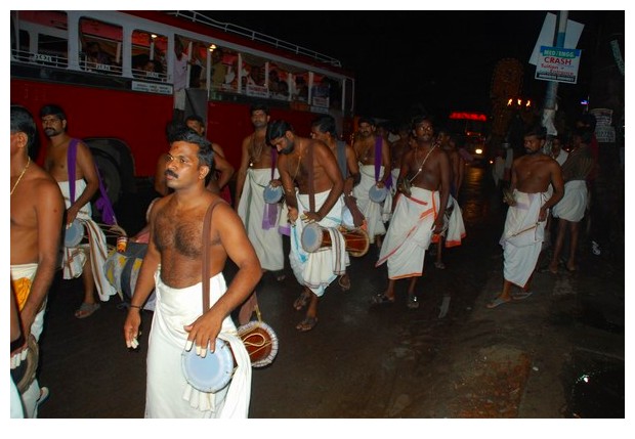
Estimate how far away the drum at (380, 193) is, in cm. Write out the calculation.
Edge pixels: (368, 191), (389, 191)
Physical span ≈ 28.3 cm
Span in pixels = 389 - 368 = 21 px
Focal length ≈ 490 px
Depth = focal length · physical span / span in pixels = 490 · 28.3 / 21 = 660.3 cm
